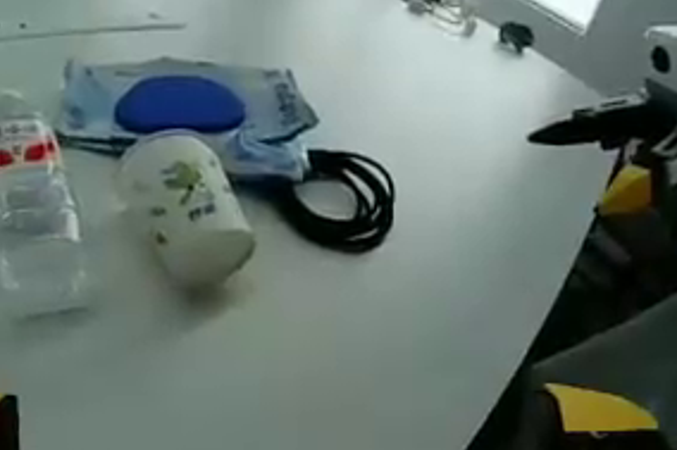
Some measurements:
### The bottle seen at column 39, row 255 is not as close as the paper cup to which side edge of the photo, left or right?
Right

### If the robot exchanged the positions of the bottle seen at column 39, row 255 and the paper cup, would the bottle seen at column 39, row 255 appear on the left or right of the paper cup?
Right

